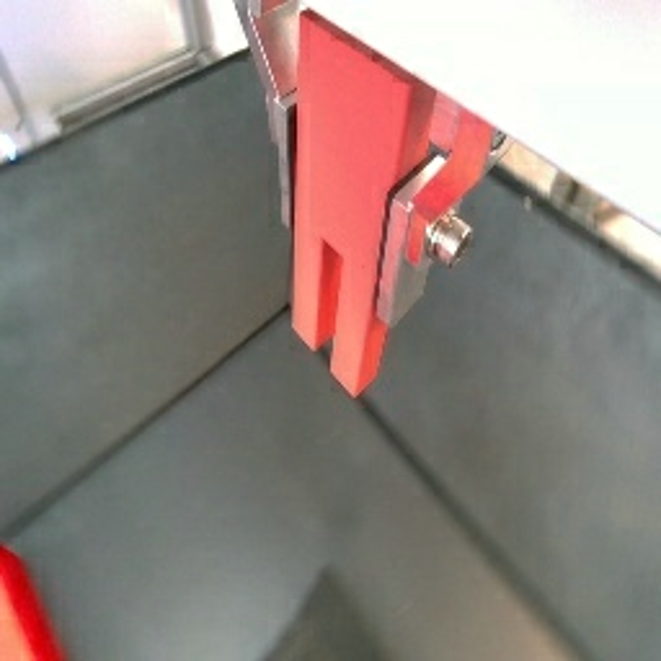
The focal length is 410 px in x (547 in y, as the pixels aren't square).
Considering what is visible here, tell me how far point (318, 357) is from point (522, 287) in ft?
0.703

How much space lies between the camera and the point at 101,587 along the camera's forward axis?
34.1 cm

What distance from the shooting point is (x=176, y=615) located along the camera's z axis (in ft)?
1.087

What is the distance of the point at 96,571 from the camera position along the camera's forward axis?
1.139 feet

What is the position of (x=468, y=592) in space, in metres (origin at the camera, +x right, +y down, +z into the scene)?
(0.123, 0.164, 0.339)

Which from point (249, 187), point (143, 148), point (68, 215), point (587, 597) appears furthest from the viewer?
point (249, 187)

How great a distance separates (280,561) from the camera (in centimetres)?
35.2

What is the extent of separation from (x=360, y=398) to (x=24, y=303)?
322mm

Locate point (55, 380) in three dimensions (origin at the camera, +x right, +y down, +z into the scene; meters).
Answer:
(-0.247, 0.033, 0.371)

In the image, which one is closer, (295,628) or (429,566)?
(295,628)

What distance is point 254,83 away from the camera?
17.75 inches

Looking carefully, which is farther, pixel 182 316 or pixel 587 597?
pixel 182 316

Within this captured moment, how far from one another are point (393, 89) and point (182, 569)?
350 mm

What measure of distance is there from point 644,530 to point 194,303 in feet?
1.370

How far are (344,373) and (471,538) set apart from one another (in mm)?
262

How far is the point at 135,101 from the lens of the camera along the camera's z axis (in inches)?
15.67

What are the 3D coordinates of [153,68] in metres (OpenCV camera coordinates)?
(-0.348, -0.410, 0.825)

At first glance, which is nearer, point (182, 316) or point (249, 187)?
point (182, 316)

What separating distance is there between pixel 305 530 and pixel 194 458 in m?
0.123

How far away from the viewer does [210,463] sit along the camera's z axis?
39.5 centimetres

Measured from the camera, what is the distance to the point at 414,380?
0.391 metres

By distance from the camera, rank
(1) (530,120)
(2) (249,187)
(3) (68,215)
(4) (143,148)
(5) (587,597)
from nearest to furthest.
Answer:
(1) (530,120) < (5) (587,597) < (3) (68,215) < (4) (143,148) < (2) (249,187)

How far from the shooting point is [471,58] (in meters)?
0.071
